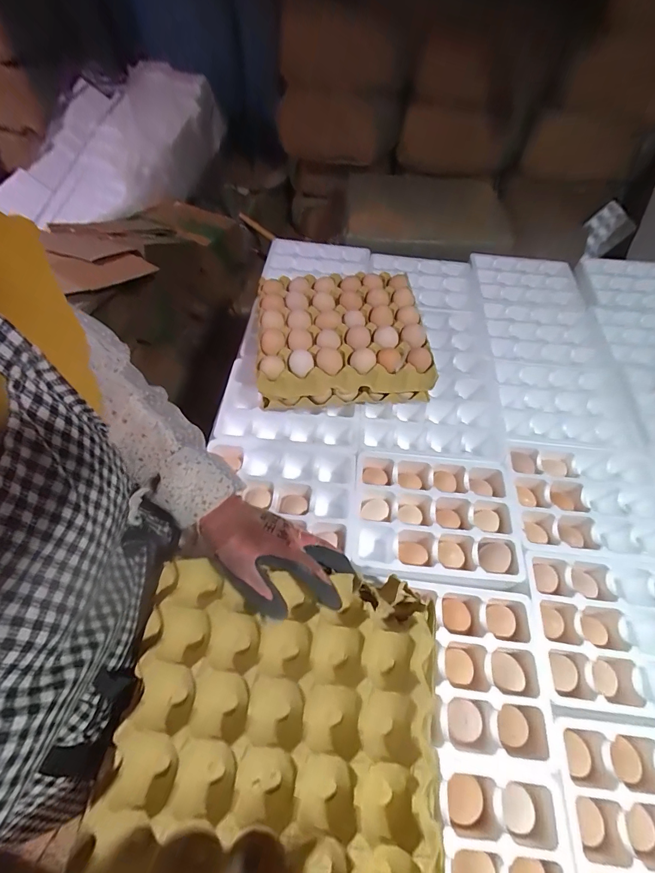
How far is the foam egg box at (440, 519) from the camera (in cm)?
58.7
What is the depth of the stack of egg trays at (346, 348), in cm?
67.7
